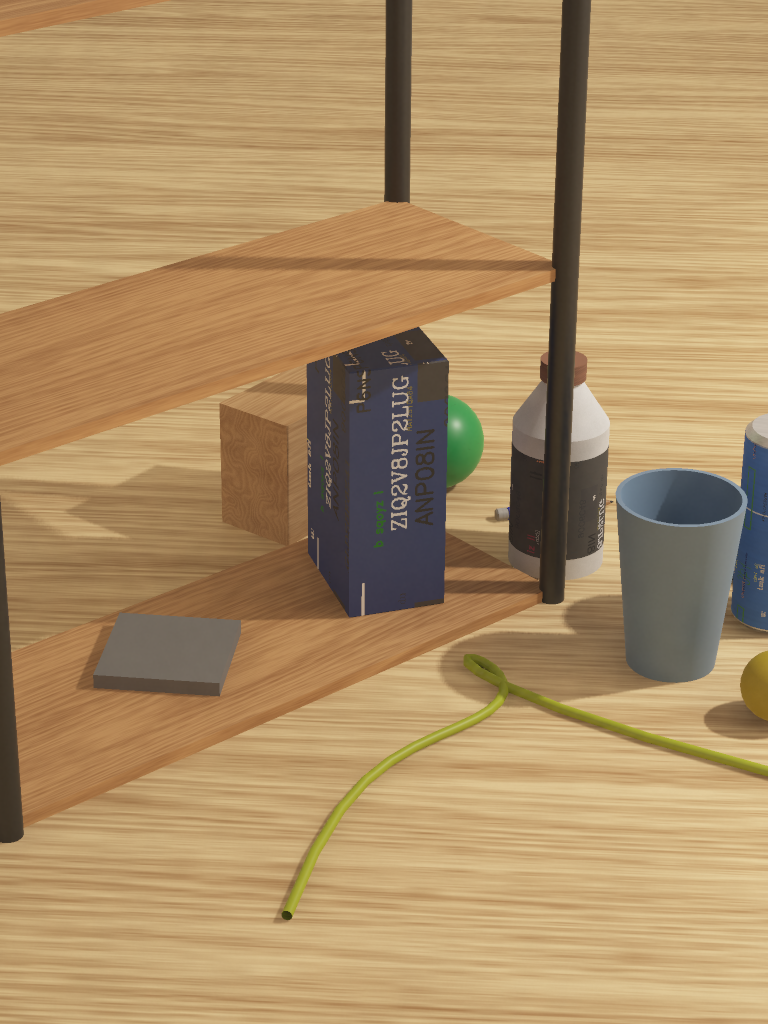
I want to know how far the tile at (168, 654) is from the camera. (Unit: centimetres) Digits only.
152

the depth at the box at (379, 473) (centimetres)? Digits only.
154

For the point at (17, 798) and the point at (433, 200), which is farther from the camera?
point at (433, 200)

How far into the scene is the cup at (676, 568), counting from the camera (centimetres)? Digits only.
148

